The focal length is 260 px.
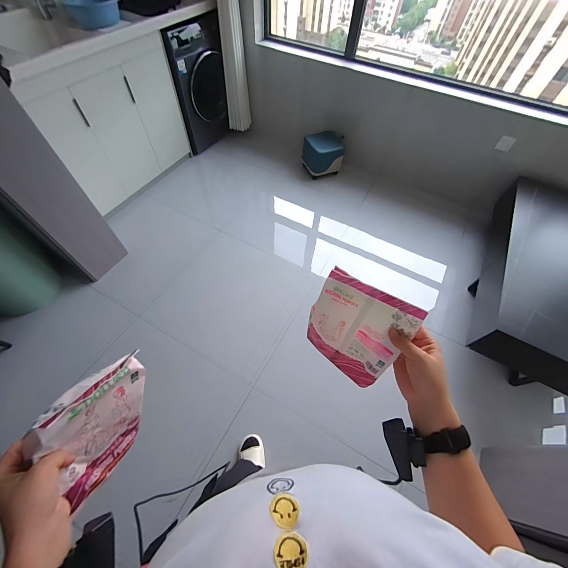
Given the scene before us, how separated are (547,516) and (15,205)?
2.49 m

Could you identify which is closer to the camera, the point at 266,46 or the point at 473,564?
the point at 473,564

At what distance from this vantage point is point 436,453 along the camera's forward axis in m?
0.35

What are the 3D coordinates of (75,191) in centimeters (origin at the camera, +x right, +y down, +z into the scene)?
(-106.7, -47.6, 134.3)

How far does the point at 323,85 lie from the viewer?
7.403 ft

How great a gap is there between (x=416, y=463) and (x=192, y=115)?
275.1 cm

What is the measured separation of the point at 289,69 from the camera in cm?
222.3

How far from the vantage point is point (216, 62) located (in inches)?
84.47

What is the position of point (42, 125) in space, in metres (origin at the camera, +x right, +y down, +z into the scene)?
(-1.245, -0.820, 1.352)

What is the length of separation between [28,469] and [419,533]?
0.44m

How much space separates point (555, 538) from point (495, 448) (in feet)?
0.99

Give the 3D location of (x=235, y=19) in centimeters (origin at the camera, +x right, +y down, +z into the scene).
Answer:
(-37.1, -203.4, 201.2)

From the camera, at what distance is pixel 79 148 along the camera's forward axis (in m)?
1.60

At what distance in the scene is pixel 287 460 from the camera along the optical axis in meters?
1.49

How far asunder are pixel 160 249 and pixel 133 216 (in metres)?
0.32

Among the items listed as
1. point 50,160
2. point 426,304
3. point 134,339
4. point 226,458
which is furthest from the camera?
point 426,304

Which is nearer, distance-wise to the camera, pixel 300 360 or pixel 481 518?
pixel 481 518

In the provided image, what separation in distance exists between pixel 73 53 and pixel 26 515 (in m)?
1.98

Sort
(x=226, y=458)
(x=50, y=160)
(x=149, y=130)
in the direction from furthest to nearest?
1. (x=149, y=130)
2. (x=226, y=458)
3. (x=50, y=160)

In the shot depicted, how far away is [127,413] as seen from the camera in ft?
1.49

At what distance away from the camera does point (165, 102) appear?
198.6 cm

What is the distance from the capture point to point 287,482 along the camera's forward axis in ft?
0.77

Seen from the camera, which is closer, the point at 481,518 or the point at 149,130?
the point at 481,518
